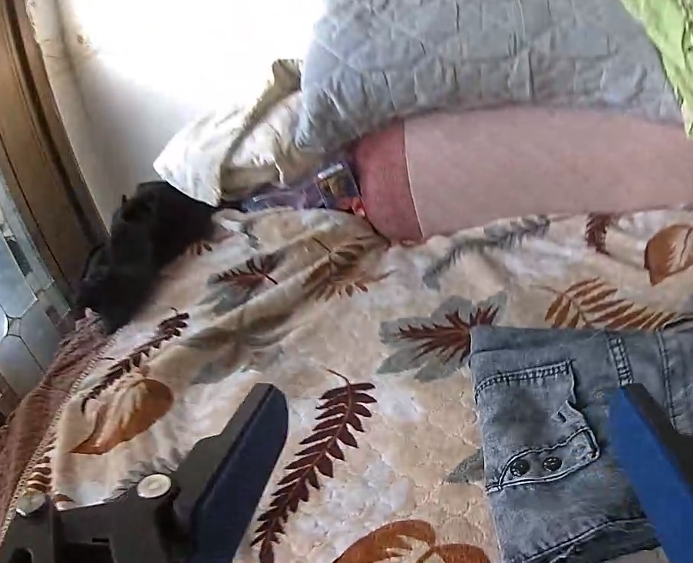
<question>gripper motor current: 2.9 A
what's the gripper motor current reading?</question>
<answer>2.9 A</answer>
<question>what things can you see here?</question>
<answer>there's a leaf-patterned bedspread, some denim clothing, a black cloth, a pink bolster, a grey quilted item, some cream fabric and the gripper's two blue-tipped jaws.</answer>
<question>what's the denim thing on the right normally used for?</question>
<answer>it's clothing, so it's meant to be worn.</answer>
<question>closer one? the spot at (x=647, y=279) / the pink bolster at (x=562, y=165)</question>
<answer>spot at (x=647, y=279)</answer>
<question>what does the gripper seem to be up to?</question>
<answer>it looks like it's handling or tidying clothes on a bed, though it isn't holding anything clearly yet.</answer>
<question>Which is nearest the camera out of the black garment at (x=140, y=242) and the grey quilt at (x=470, y=27)?</question>
<answer>grey quilt</answer>
